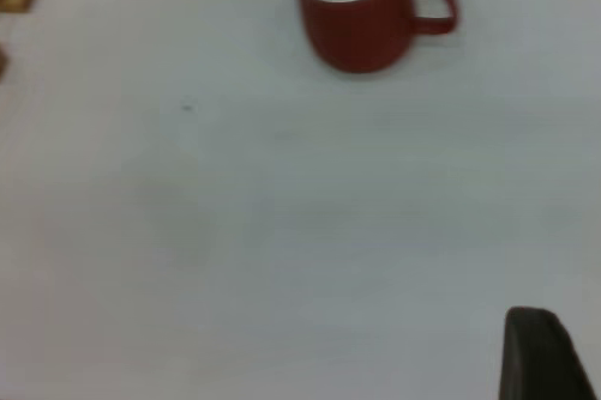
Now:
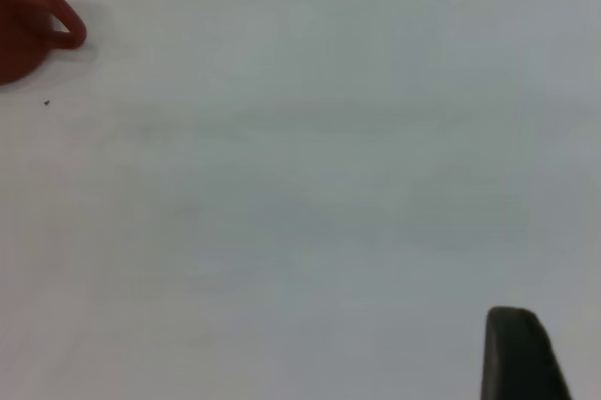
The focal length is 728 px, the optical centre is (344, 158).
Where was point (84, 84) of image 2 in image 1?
[226, 98]
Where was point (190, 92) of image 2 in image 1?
[325, 107]
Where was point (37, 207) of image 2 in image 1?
[184, 214]
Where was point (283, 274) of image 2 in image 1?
[416, 290]
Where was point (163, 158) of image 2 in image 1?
[299, 171]
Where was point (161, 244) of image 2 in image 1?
[297, 254]
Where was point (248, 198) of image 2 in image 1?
[381, 212]
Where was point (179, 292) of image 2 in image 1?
[314, 302]
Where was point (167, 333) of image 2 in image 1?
[303, 341]
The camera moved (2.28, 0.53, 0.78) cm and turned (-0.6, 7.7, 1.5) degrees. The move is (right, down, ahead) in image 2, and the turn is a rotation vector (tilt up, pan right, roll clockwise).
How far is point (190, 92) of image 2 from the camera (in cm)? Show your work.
In image 1: (325, 107)
Lens distortion: small
Without the rotation = (325, 107) rotated by (0.6, -7.7, -1.5) degrees = (225, 100)
Parallax in x = 225 − 190 = 35 px
Pixels from centre = 225 − 344 = -119 px
Depth = (focal length × move right − pixels from centre × move ahead) ÷ parallax = (728 × 2.28 − (-119) × 0.78) ÷ 35 = (1659.84 − (-92.82)) ÷ 35 = 1752.66 ÷ 35 = 50.1 cm
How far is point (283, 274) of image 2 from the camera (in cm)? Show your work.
In image 1: (416, 290)
Lens distortion: small
Without the rotation = (416, 290) rotated by (0.6, -7.7, -1.5) degrees = (321, 281)
Parallax in x = 321 − 283 = 38 px
Pixels from centre = 321 − 344 = -23 px
Depth = (focal length × move right − pixels from centre × move ahead) ÷ parallax = (728 × 2.28 − (-23) × 0.78) ÷ 38 = (1659.84 − (-17.94)) ÷ 38 = 1677.78 ÷ 38 = 44.2 cm
